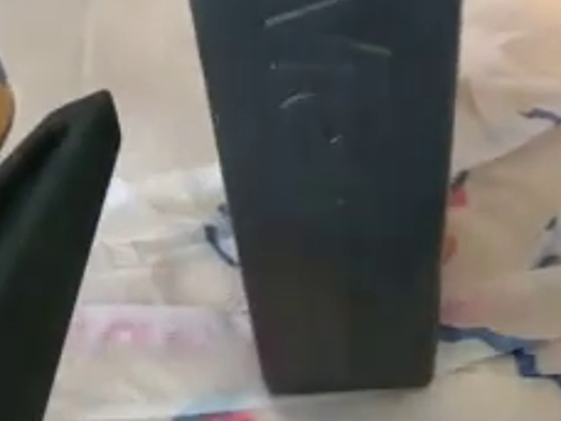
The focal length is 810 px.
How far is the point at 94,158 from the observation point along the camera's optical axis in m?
0.115

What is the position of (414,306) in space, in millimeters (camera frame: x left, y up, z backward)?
(-21, -15, -127)

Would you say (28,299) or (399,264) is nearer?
(28,299)

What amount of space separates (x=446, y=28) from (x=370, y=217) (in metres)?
0.033

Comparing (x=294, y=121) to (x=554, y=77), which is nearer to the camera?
(x=294, y=121)

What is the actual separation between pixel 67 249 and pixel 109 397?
6.2cm

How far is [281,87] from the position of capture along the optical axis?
0.317 feet

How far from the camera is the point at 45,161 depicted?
0.353ft

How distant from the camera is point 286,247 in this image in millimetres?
119

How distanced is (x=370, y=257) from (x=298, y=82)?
34 millimetres

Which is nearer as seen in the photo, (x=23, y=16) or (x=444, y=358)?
(x=444, y=358)

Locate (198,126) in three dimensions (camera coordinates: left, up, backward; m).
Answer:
(0.020, 0.021, -0.207)

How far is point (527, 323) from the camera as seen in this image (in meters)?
0.156

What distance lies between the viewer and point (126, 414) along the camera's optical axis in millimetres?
157

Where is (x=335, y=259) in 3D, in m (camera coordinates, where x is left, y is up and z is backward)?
(-0.008, -0.007, -0.120)

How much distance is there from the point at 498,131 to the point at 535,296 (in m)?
0.052

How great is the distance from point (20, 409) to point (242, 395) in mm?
69

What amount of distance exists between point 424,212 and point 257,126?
27 mm

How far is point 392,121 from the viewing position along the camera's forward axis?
3.91 inches

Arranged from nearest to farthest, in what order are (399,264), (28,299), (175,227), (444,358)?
(28,299) < (399,264) < (444,358) < (175,227)

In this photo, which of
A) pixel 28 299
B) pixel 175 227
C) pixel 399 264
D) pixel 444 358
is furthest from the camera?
pixel 175 227

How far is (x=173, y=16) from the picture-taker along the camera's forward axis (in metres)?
0.228

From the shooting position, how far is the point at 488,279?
16.4cm
